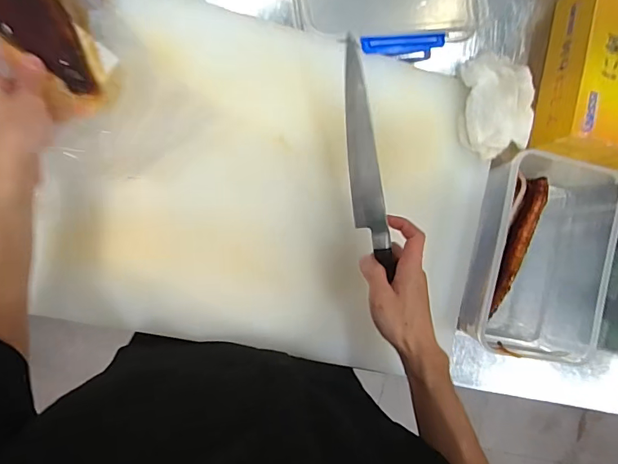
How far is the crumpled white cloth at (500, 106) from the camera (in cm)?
54.1
